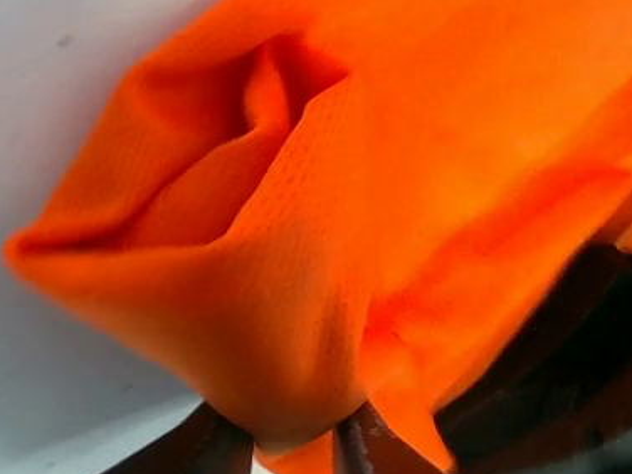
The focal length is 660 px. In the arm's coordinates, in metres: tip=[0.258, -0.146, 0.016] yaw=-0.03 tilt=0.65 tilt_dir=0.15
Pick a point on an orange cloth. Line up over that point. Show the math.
Orange cloth: at (323, 202)
Where the gripper would land: (292, 390)
Offset right in the image: about 0.000 m
Offset up in the image: about 0.056 m
Image right, in the arm's axes = (cos(yaw), sin(yaw)) = (cos(-0.03), sin(-0.03)) = (1.000, -0.030)
Image up, in the arm's axes = (-sin(yaw), cos(yaw)) = (0.030, 1.000)
Move = offset right * image right + offset up * image up = 0.000 * (1.000, -0.030) + 0.056 * (0.030, 1.000) = (0.002, 0.056) m
New position = tip + move = (0.258, -0.146) + (0.002, 0.056) = (0.260, -0.090) m
Length of the move = sqrt(0.002^2 + 0.056^2) = 0.056 m
Lined up already (within 0.02 m)? 0.056 >= 0.02, so no
